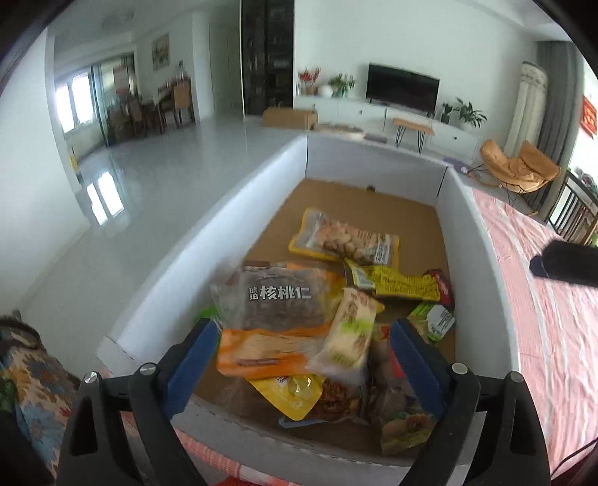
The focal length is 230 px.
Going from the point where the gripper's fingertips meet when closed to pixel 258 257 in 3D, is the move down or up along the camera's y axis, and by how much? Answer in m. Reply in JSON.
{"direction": "up", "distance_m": 0.035}

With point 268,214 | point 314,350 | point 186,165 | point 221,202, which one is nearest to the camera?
point 314,350

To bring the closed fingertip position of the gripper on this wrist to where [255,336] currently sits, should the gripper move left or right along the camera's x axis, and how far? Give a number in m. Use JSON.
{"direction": "left", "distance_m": 0.035}

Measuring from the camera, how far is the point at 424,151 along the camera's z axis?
7.086 feet

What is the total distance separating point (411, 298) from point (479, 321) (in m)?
0.086

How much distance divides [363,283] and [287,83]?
3.078m

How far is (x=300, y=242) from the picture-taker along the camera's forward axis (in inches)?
11.71

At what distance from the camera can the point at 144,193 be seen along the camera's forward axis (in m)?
1.534

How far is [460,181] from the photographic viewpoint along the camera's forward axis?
30.4 cm

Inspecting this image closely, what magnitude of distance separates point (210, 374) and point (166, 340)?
53mm

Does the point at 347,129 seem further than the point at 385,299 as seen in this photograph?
Yes

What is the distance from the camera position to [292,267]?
0.231 metres

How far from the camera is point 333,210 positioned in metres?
0.379

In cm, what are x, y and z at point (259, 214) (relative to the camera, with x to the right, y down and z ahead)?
(-5.9, -5.9, 30.8)

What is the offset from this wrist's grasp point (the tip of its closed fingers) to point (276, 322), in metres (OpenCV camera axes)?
(-0.020, 0.017, 0.048)

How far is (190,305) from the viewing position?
0.202m

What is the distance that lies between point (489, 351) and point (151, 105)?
434.3 cm

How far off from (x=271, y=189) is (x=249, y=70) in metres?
3.218

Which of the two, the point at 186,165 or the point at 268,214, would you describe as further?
the point at 186,165

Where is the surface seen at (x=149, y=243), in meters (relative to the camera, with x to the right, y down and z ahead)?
(-0.903, -0.084, 1.141)

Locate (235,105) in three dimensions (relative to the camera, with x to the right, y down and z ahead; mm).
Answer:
(-1095, -2498, 3058)

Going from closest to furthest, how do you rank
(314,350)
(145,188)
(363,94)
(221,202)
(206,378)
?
(314,350) < (206,378) < (221,202) < (145,188) < (363,94)

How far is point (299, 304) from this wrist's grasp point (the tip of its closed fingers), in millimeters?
63

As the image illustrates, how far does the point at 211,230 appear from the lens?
214 mm

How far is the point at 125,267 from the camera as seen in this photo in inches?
39.49

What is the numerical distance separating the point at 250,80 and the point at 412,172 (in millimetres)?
3180

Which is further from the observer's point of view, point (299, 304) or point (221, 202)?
point (221, 202)
